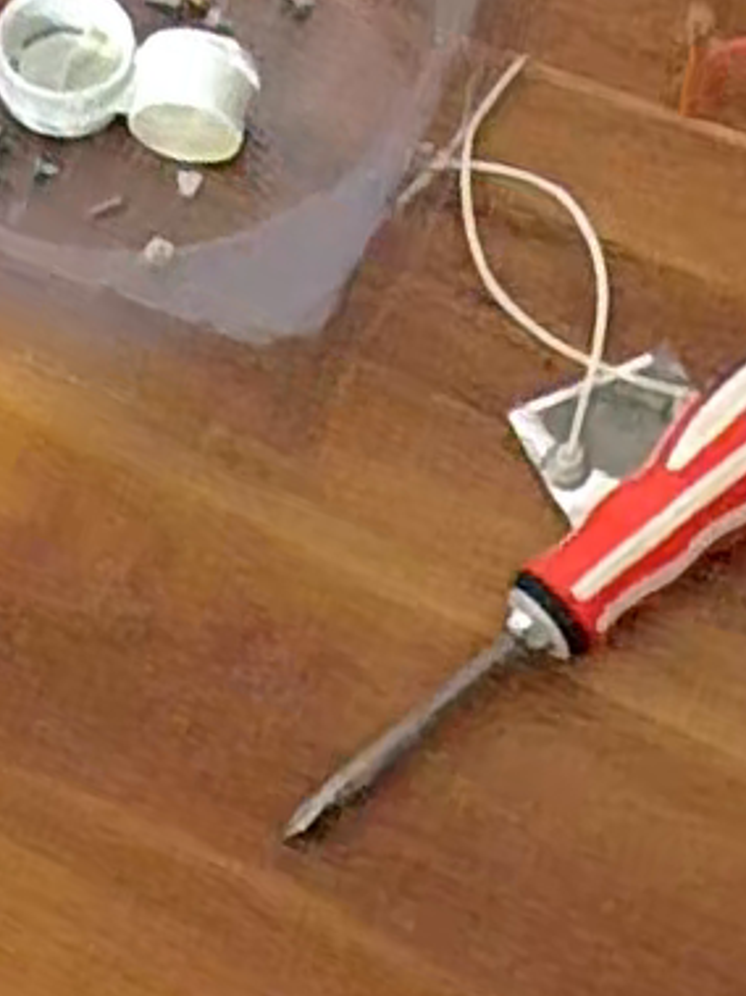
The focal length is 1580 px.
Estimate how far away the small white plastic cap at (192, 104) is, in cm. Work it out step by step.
Endpoints: (192, 27), (192, 166)
True size ≈ 3.8 cm
Apparent size = 166 − 27 = 139 px
Depth = focal length × true size / apparent size = 1580 × 3.8 / 139 = 43.2 cm
